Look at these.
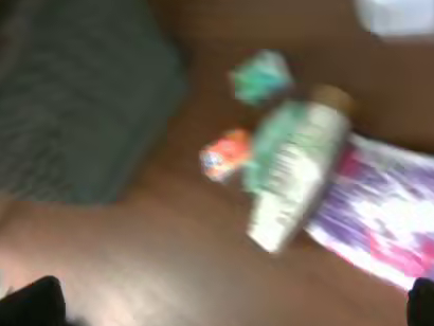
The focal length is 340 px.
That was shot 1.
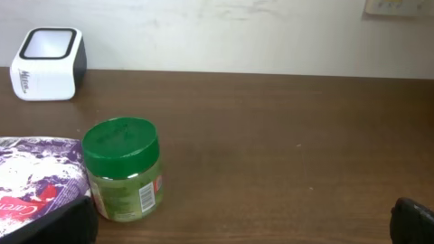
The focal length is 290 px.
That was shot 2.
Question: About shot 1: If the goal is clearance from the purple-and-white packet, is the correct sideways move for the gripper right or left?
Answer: Left

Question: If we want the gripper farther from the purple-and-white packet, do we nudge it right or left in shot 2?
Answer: Right

